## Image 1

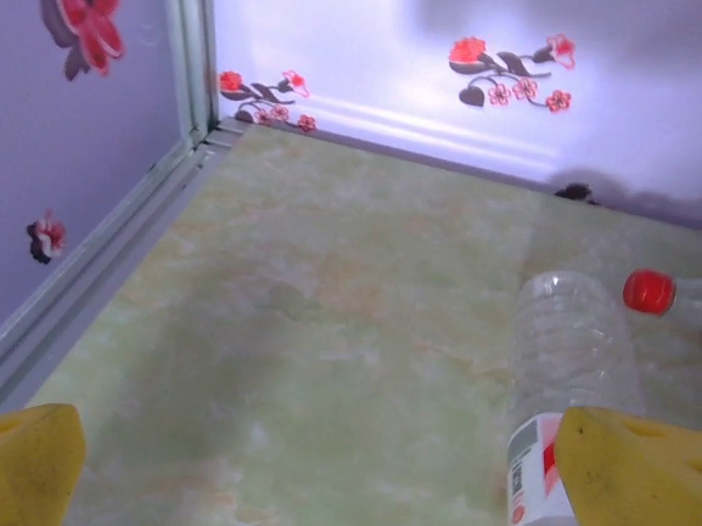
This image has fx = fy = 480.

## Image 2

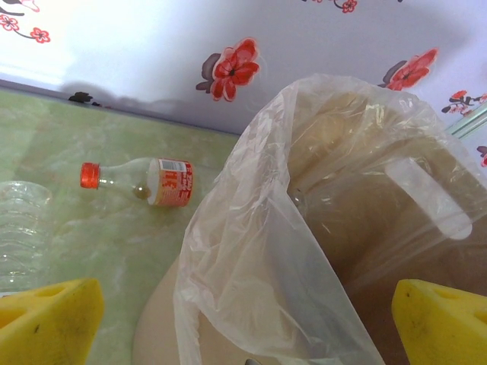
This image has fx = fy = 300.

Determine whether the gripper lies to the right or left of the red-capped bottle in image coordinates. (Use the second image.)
right
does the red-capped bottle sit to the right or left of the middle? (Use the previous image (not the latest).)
right
